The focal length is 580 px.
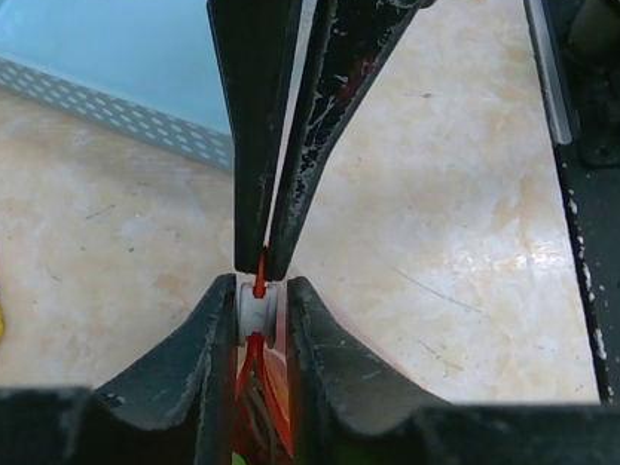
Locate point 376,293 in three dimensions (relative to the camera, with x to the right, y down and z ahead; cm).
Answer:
(4.4, 4.1, 39.6)

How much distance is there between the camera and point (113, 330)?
0.39 metres

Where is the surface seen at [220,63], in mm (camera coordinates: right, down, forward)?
(-17, -32, 108)

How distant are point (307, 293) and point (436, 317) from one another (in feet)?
0.90

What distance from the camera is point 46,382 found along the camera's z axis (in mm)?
374

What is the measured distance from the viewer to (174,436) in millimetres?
53

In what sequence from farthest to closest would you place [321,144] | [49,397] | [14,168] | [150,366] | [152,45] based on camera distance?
1. [152,45]
2. [14,168]
3. [321,144]
4. [150,366]
5. [49,397]

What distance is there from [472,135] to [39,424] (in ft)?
1.42

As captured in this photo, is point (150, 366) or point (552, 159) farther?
point (552, 159)

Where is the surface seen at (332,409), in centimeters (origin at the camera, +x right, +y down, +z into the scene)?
(0.3, 2.1, 7.0)

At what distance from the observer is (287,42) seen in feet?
0.34

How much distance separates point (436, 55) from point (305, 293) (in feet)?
1.23

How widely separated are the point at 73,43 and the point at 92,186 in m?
0.13

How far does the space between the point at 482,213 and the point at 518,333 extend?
0.278 feet

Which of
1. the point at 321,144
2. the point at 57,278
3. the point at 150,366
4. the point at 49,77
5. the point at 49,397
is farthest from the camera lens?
the point at 57,278

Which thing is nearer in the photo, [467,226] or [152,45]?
[467,226]

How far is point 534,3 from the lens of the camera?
47.4 cm

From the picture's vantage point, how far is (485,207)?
1.368 ft

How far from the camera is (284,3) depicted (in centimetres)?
9.9

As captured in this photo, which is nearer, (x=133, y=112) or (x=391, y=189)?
(x=133, y=112)

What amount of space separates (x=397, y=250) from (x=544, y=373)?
12.0 cm

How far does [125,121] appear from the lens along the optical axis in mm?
400

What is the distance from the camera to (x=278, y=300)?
14.2 centimetres
